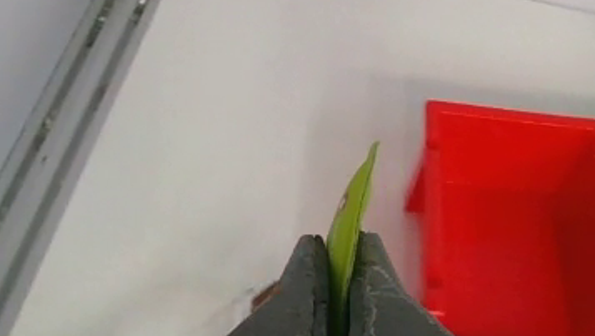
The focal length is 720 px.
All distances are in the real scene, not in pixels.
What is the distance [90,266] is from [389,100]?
0.801 ft

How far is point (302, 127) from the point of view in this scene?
20.67 inches

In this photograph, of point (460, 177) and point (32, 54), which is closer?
point (460, 177)

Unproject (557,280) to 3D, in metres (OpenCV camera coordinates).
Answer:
(0.173, 0.075, 0.464)

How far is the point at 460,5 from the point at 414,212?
0.215 metres

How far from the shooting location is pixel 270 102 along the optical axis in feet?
1.758

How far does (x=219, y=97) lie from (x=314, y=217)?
0.121m

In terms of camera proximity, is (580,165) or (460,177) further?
(460,177)

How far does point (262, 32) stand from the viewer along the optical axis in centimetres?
57.3

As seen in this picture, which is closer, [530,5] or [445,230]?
[445,230]

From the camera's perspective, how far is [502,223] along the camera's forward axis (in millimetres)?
484

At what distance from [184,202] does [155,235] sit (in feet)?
0.098

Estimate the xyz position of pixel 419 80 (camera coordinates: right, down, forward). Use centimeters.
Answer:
(9.6, -6.9, 55.6)

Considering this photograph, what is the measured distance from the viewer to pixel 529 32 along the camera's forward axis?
59.2 cm

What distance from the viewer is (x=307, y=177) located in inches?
19.74

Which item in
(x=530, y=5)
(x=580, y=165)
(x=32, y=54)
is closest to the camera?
(x=580, y=165)

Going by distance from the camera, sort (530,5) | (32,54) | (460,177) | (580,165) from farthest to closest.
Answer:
(530,5)
(32,54)
(460,177)
(580,165)

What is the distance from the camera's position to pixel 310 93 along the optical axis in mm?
542

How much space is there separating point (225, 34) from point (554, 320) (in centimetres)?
32.3

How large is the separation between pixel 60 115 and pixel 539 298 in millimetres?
375

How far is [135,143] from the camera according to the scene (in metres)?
0.508

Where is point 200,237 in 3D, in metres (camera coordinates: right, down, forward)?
(-0.062, 0.045, 0.472)

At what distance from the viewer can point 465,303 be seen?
1.481ft
